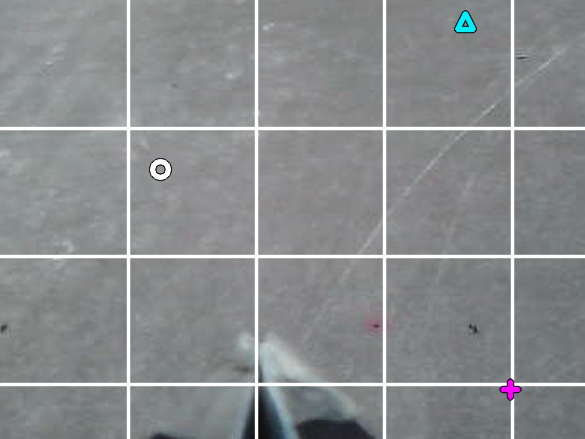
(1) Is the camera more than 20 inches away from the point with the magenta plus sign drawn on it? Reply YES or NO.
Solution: NO.
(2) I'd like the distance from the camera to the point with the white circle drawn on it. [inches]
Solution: 16.7 inches.
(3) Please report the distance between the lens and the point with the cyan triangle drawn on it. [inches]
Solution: 21.7 inches.
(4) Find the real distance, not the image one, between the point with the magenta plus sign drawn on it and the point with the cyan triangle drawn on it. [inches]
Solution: 13.5 inches.
